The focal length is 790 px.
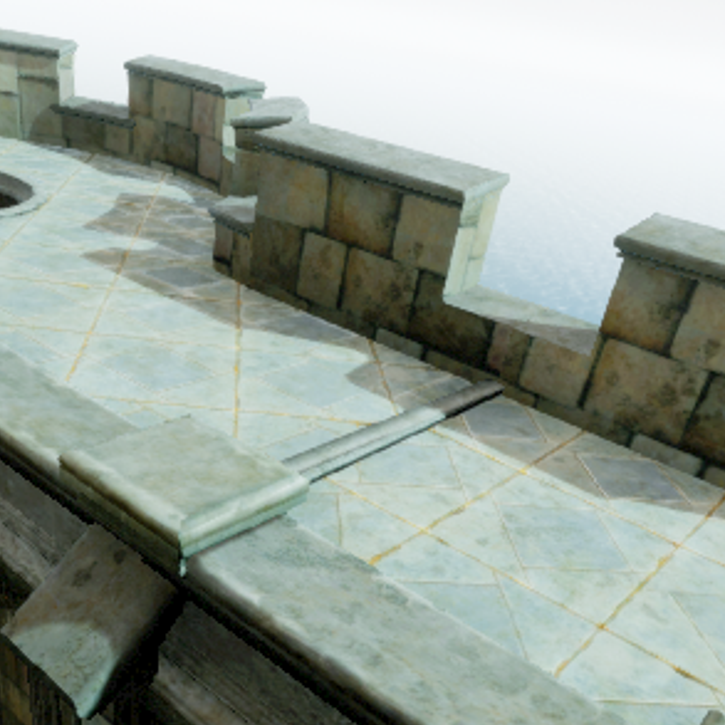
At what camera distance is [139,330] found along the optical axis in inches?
273

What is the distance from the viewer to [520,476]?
5538mm

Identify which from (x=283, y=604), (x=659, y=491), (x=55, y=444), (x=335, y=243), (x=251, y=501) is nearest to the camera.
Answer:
(x=283, y=604)

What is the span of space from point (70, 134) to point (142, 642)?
12131 millimetres

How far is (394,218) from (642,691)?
15.4ft

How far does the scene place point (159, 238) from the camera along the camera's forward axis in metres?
9.81

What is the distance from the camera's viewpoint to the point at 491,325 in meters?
6.86

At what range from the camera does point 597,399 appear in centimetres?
638

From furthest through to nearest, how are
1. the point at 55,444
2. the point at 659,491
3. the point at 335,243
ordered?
the point at 335,243 → the point at 659,491 → the point at 55,444

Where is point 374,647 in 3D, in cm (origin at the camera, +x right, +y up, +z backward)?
(6, -127, -336)

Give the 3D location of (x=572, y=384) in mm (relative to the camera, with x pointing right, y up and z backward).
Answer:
(1654, -229, -6487)

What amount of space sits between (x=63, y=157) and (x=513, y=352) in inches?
377

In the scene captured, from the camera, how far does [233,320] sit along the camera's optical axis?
7.57 m

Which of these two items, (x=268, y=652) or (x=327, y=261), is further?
(x=327, y=261)

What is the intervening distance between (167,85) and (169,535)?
11.0 m

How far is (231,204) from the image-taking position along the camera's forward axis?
890 cm

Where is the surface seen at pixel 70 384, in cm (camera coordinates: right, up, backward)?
(-199, -18, -536)

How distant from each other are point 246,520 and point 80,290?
4.50 m

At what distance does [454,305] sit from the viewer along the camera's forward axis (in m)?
7.06

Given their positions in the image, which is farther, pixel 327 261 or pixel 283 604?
pixel 327 261

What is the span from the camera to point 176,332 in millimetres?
7035

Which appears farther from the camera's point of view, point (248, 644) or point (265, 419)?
point (265, 419)

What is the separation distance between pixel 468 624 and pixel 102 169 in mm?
11247
